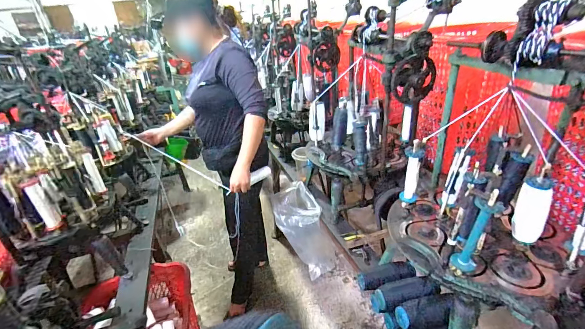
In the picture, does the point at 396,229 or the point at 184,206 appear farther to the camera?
the point at 184,206

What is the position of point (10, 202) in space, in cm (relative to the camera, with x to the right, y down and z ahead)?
(-78.9, 10.7, 84.3)

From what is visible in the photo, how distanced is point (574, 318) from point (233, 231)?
1.198 metres

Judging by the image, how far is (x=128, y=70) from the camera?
239.0 cm

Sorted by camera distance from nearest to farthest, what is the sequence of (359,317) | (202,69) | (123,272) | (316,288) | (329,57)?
(123,272) → (202,69) → (329,57) → (359,317) → (316,288)

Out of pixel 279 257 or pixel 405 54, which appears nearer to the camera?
pixel 405 54

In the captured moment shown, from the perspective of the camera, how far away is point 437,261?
0.661m

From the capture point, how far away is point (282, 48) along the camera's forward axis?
1912 millimetres

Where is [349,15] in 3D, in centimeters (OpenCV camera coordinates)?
(30.3, -78.6, 159.0)

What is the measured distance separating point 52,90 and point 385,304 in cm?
146.8

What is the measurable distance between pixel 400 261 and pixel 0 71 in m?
1.630

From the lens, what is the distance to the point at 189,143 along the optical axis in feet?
7.112

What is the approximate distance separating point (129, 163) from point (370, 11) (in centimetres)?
128.2

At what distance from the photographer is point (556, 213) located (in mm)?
888

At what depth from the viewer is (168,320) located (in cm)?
127.2

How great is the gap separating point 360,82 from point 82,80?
1285mm

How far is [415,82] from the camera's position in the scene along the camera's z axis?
0.886m

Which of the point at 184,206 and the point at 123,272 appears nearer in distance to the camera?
the point at 123,272

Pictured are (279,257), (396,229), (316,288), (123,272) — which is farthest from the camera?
(279,257)

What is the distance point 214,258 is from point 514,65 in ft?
6.346

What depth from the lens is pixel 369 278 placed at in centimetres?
83.1

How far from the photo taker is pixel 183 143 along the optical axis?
83.13 inches

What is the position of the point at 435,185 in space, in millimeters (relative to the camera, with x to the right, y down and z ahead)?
(453, 65, 953)
